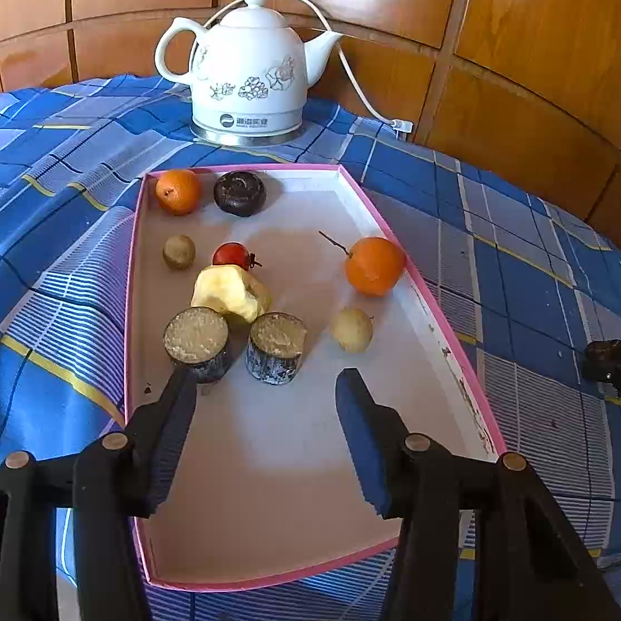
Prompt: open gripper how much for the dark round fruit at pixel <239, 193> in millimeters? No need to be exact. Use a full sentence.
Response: The width across the dark round fruit at pixel <239, 193> works out to 45 mm.

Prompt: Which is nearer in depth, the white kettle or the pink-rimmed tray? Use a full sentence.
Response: The white kettle and the pink-rimmed tray differ in depth, and the closer of them is the pink-rimmed tray.

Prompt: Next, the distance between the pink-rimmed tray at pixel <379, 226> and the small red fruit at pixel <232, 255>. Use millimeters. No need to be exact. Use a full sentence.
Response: The 3D distance between the pink-rimmed tray and the small red fruit at pixel <232, 255> comes to 120 mm.

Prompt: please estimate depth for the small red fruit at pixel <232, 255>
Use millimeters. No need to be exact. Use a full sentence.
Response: Looking through the camera, the small red fruit at pixel <232, 255> is about 228 mm away.

